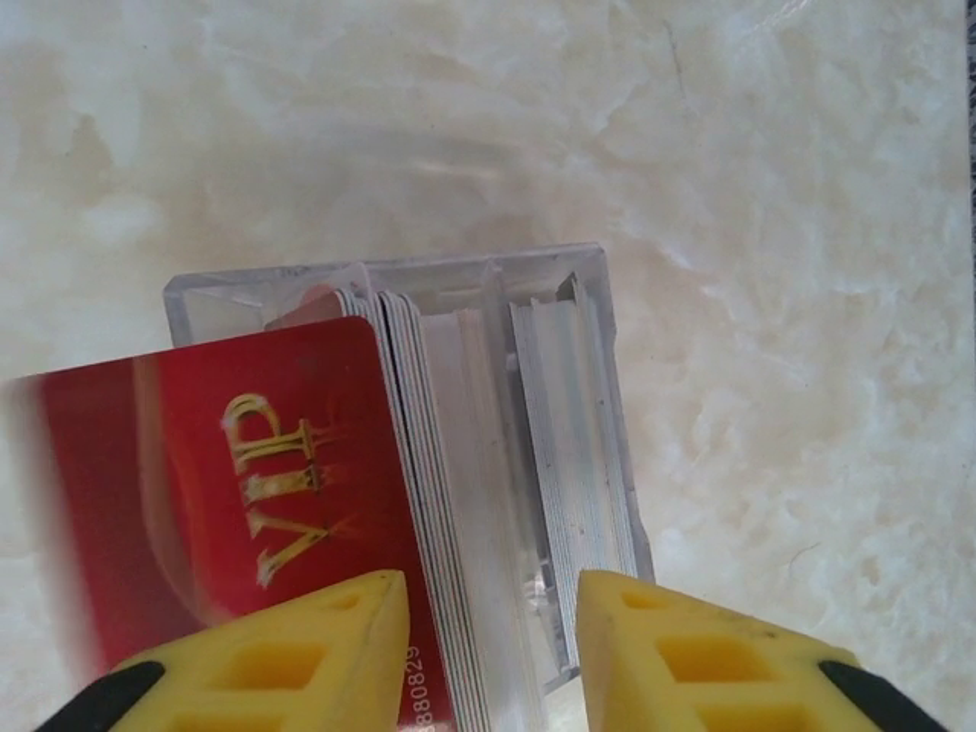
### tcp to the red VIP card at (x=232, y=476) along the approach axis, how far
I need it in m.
0.012 m

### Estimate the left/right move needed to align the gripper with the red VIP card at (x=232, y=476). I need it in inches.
left: 1.7 in

